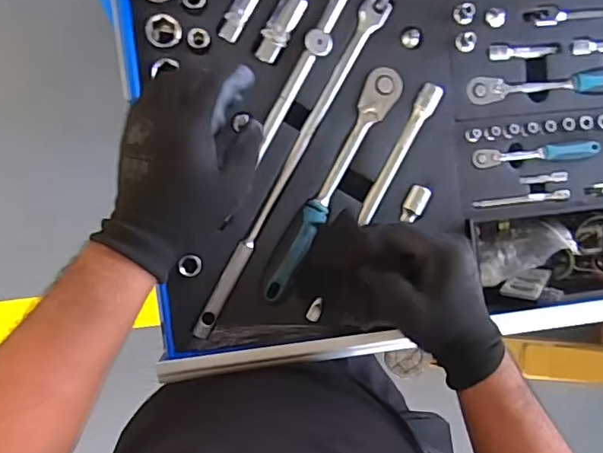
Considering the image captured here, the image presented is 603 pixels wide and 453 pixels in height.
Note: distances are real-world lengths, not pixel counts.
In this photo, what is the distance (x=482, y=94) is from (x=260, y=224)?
25.2 centimetres

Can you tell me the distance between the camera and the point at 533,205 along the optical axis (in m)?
0.532

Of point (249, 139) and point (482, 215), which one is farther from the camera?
point (482, 215)

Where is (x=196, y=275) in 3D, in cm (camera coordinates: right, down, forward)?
(-9.5, 4.5, 47.3)

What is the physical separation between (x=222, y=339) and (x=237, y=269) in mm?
66

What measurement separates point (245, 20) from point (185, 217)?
215 millimetres

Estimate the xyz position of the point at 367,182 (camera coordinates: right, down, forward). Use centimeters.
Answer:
(6.3, -4.1, 50.7)

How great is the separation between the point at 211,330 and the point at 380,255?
0.573 feet

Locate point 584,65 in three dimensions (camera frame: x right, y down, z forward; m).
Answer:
(0.284, -0.160, 0.543)

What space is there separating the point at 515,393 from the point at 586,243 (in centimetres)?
25.7

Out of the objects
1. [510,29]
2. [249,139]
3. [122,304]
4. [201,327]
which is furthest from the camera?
[510,29]

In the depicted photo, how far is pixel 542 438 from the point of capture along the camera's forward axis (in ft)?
1.243

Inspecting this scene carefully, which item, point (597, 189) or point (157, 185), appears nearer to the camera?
point (157, 185)

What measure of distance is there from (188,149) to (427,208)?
24.3cm

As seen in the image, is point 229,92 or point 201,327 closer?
point 229,92

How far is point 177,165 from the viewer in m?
0.382

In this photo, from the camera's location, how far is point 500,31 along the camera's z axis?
0.534 m

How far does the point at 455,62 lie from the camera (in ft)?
1.722

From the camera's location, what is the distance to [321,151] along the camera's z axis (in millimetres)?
502

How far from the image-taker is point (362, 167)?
1.663 feet

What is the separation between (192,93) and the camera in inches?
15.26

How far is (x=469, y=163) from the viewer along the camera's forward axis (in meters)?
0.519

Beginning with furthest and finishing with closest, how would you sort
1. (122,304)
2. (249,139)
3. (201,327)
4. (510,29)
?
(510,29), (201,327), (249,139), (122,304)
